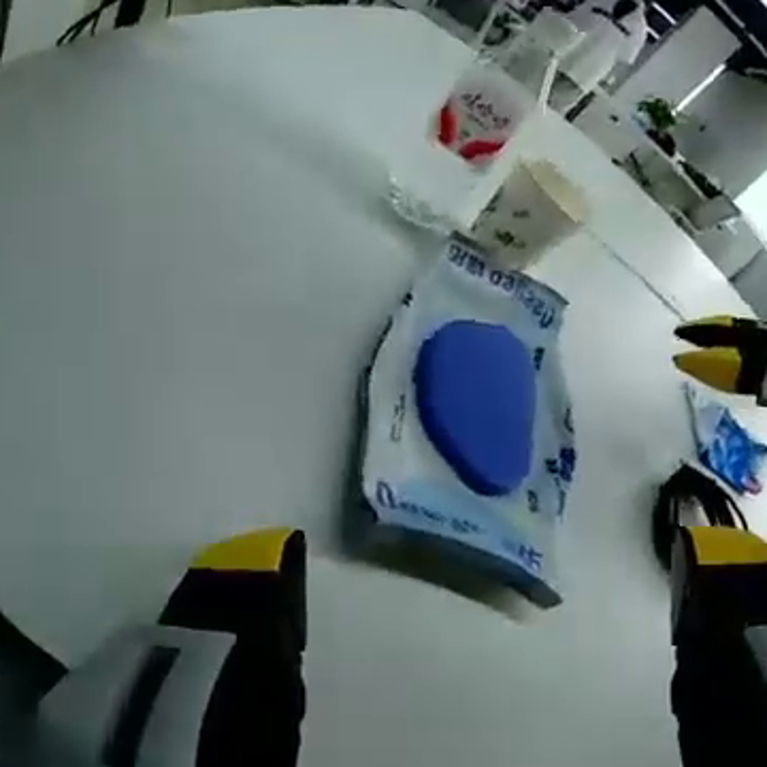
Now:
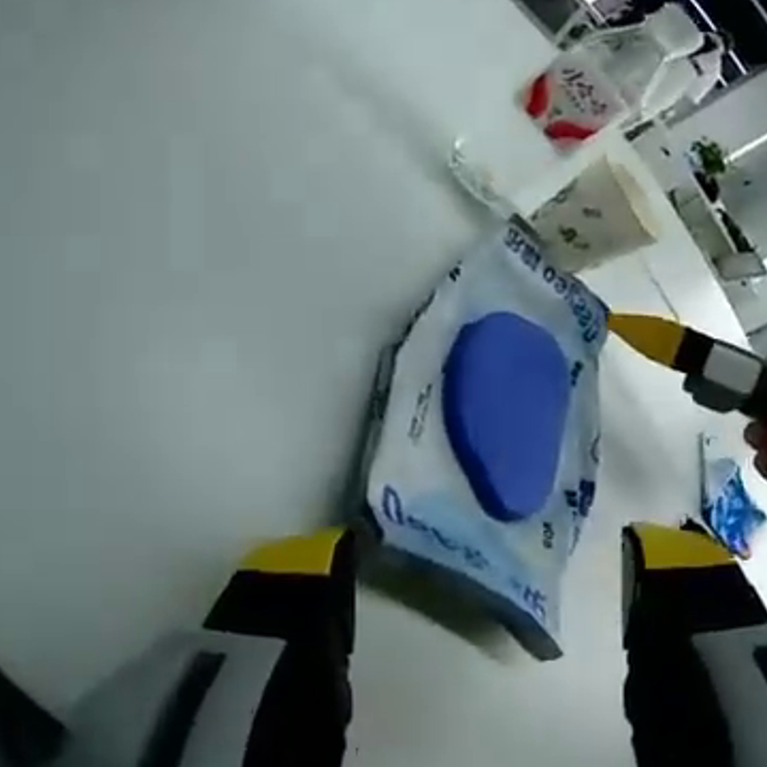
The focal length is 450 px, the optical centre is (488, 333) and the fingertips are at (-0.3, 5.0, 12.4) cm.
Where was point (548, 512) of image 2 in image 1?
[531, 481]
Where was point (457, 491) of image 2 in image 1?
[441, 475]
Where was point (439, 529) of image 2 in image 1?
[429, 508]
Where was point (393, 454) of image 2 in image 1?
[379, 456]
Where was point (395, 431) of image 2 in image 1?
[378, 438]
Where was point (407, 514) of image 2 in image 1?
[398, 499]
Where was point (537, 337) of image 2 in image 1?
[495, 334]
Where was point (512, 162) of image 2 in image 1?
[440, 185]
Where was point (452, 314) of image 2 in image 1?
[411, 334]
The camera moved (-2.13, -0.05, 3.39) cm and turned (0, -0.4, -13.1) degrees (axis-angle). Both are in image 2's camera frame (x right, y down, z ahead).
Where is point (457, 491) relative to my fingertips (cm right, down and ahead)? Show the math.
Same point in image 1: (441, 475)
Lens distortion: small
Without the rotation = (441, 475) rotated by (0, 0.4, 13.1) degrees = (413, 461)
Parallax in x = 413 - 457 = -44 px
Pixels from centre = 413 - 488 = -75 px
Depth = (focal length × move right - pixels from centre × move ahead) / parallax = (450 × (-2.13) - (-75) × 3.39) / (-44) = (-958.5 - (-254.25)) / (-44) = -704.25 / (-44) = 16.0 cm
Right of the camera ≈ -1.2 cm
Down from the camera ≈ 5.9 cm
From the fingertips = (right, down, depth) - fingertips = (-1.2, 5.9, 16.0) - (-0.3, 5.0, 12.4) = (-0.9, 0.9, 3.6) cm
Between the fingers? no
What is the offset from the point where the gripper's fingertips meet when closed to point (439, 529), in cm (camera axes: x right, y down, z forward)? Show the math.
Same point in image 1: (429, 508)
Lens distortion: too large to triangulate
Depth ≈ 13.3 cm
Right of the camera ≈ -1.5 cm
Down from the camera ≈ 6.2 cm
From the fingertips = (right, down, depth) - fingertips = (-1.5, 6.2, 13.3) - (-0.3, 5.0, 12.4) = (-1.2, 1.2, 0.9) cm
Between the fingers? maybe
